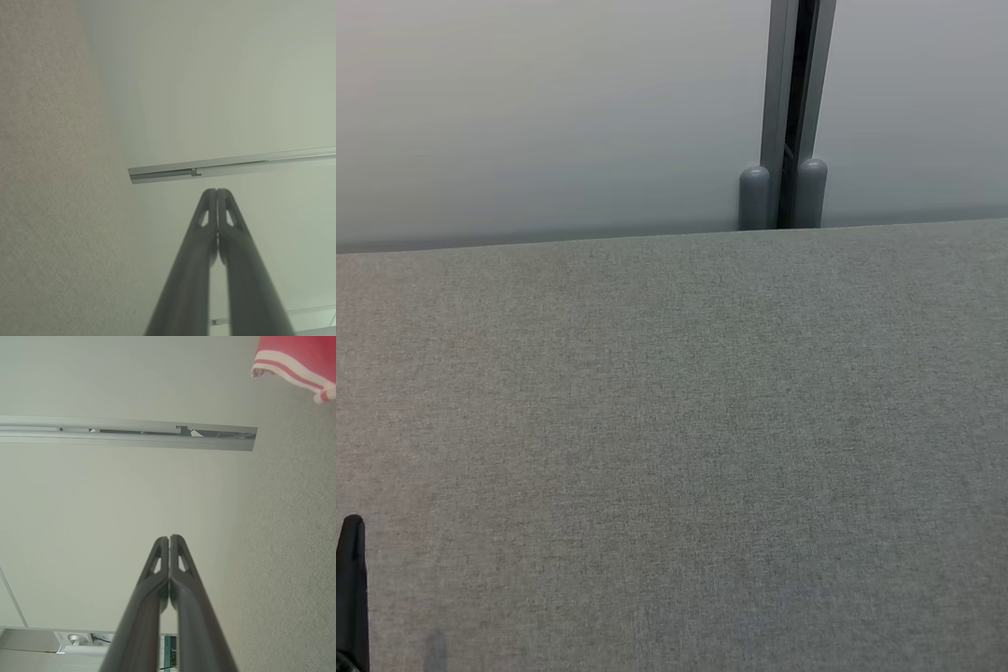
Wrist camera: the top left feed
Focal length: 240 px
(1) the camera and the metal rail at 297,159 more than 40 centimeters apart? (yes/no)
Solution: Yes
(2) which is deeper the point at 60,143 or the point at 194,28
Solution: The point at 194,28
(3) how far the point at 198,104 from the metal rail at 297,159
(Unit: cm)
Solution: 36 centimeters
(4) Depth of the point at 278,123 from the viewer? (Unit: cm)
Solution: 63 centimeters
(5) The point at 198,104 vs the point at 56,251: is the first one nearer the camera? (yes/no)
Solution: No
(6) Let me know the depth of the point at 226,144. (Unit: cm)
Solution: 68 centimeters
